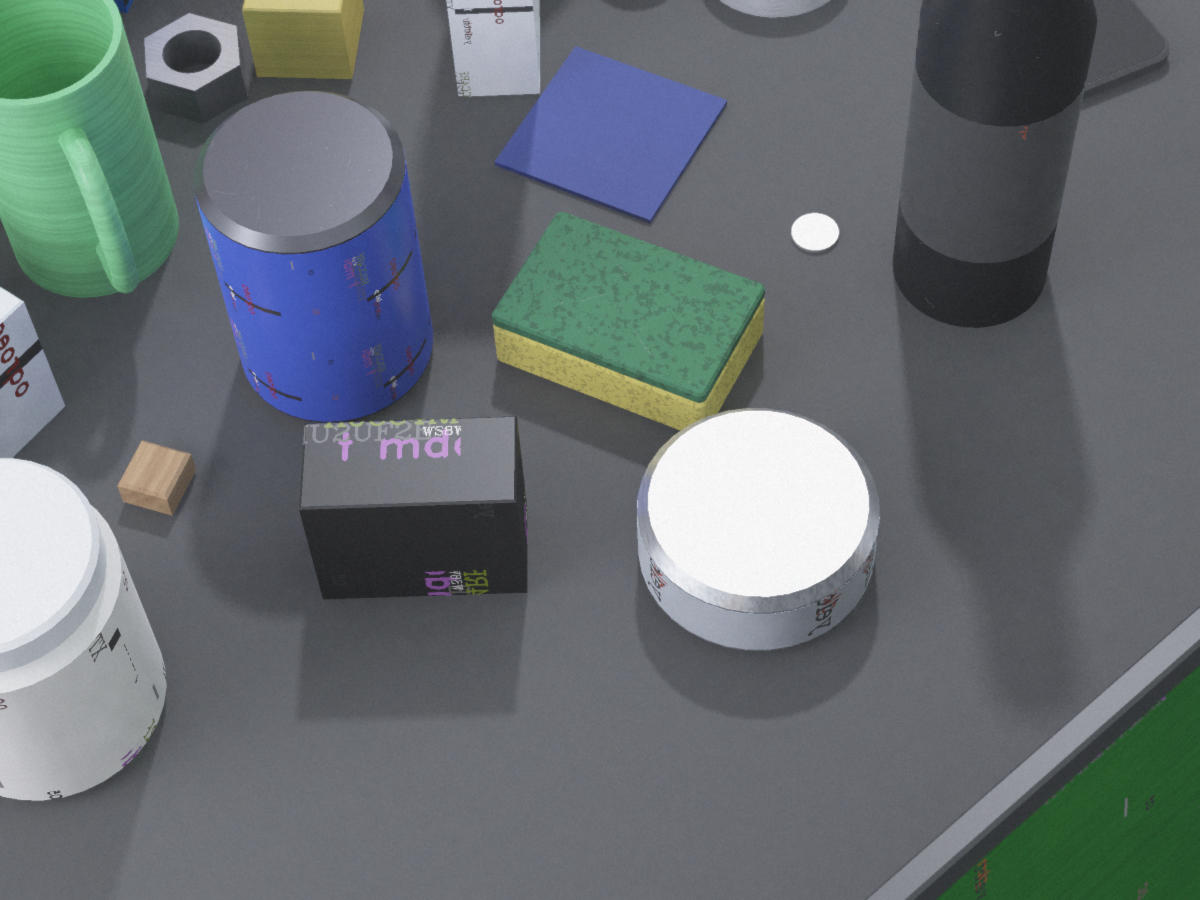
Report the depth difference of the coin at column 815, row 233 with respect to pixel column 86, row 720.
16 centimeters.
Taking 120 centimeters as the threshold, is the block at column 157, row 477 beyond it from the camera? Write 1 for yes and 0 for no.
0
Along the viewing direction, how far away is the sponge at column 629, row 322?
86 centimeters.
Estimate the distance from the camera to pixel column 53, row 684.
73 centimeters.
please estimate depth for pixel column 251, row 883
77 centimeters.
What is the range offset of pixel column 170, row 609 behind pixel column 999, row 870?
29 centimeters.
